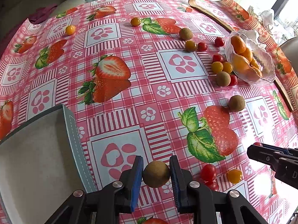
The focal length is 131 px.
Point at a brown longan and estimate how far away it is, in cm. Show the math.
Location: (156, 174)
Opposite edges: (146, 165), (166, 183)
Span in the image = √((166 - 146)² + (183 - 165)²) = 27 px
Real span ≈ 2.3 cm
Distance from the camera = focal length × real span / span in the image = 131 × 2.3 / 27 = 11.2 cm
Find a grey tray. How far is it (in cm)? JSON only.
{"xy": [71, 129], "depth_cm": 12.6}
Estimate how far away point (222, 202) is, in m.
0.061
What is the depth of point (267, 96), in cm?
21.0
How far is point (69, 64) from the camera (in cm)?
17.9
